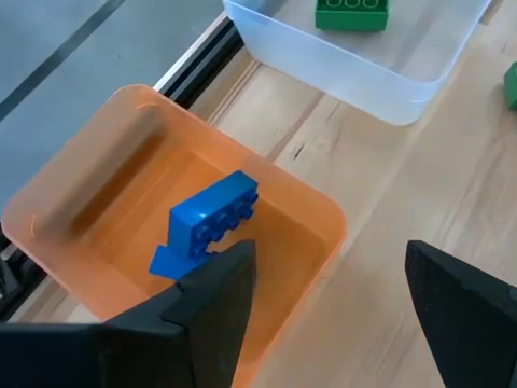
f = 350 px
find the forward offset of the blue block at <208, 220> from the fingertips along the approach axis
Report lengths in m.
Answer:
0.100 m.
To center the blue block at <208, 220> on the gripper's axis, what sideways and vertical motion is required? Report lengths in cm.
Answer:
Left: 7.0 cm, down: 3.1 cm.
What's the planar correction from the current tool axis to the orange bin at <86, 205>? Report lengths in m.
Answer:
Left: 0.180 m, down: 0.042 m.
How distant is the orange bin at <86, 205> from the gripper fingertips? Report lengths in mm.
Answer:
239 mm.
